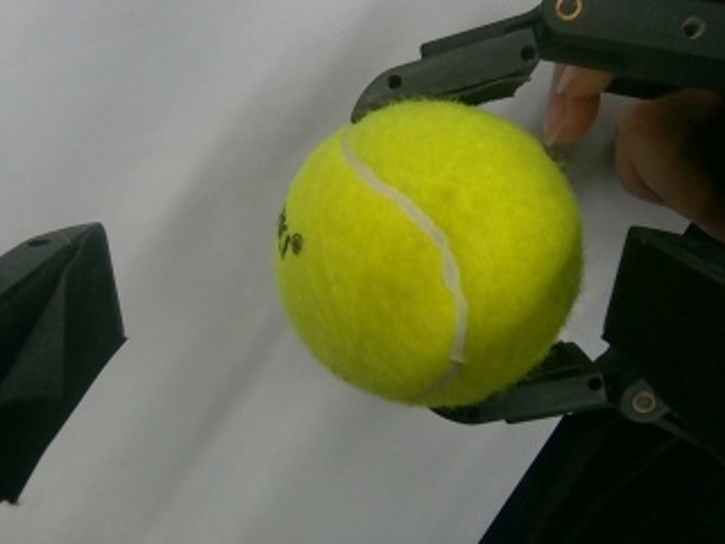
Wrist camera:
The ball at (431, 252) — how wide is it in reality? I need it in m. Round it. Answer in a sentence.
The ball at (431, 252) is approximately 0.06 m in width.
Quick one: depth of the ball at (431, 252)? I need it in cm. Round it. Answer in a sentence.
The range from the camera to the ball at (431, 252) is 8 cm.
